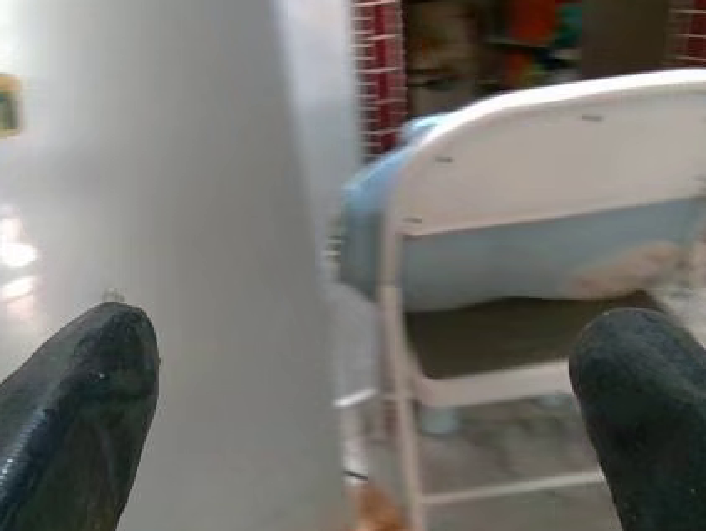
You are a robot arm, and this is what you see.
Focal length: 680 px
What is the distance between the camera and the spot at pixel (246, 57)?
Depth: 598 millimeters.
The spot at pixel (531, 257) nearer to the lens than the spot at pixel (54, 350)?
nope
Please tell me the depth of the spot at pixel (517, 255) as seen from the camera.
Estimated at 872 millimeters.
Please tell me the depth of the spot at pixel (82, 412) as seen from the camera.
Somewhere near 70 millimeters.
Of the spot at pixel (639, 238) and the spot at pixel (94, 143), which lies nearer to the camera?
The spot at pixel (94, 143) is the nearer one.
